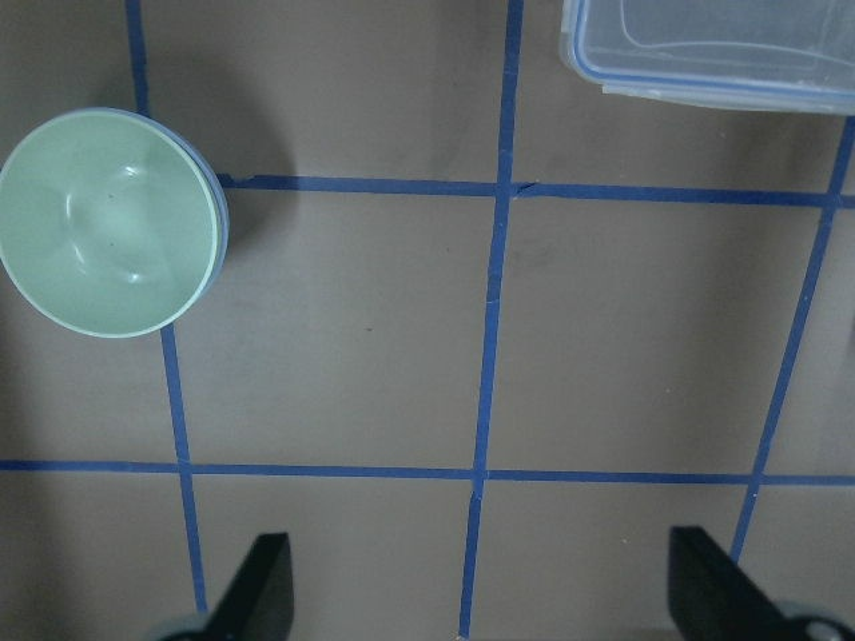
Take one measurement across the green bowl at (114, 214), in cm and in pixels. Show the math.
Real size ≈ 13.6 cm
Edges: (114, 110), (114, 337)
Apparent size = 337 - 110 = 227 px
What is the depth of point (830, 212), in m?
0.45
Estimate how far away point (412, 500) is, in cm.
53.2
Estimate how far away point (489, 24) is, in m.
0.40
